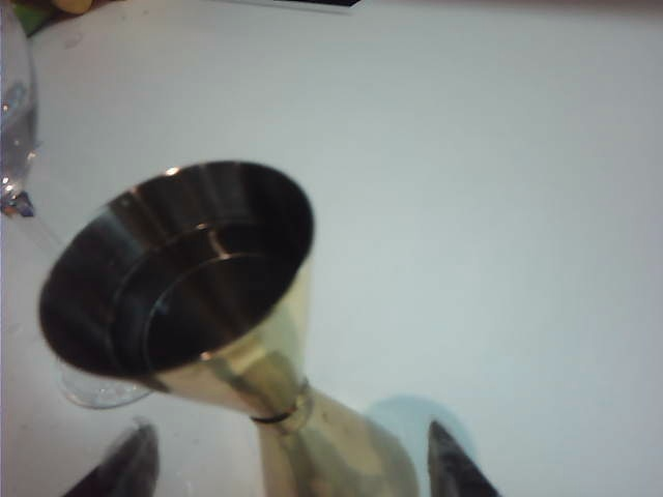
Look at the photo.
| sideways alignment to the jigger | left 2.1 centimetres |
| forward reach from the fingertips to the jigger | 0.9 centimetres |
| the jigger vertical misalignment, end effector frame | up 2.7 centimetres |
